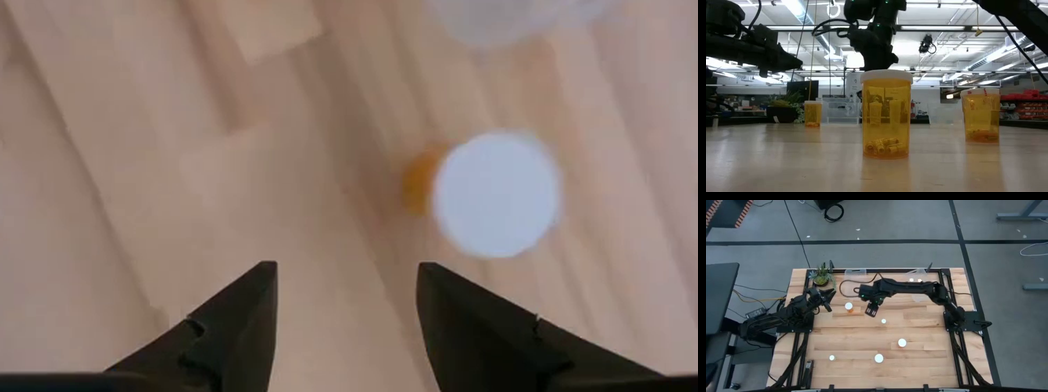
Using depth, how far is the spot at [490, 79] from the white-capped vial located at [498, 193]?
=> ~8.4 centimeters
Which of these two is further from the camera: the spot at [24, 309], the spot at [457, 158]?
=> The spot at [24, 309]
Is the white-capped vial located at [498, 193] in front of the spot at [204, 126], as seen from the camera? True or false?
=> True
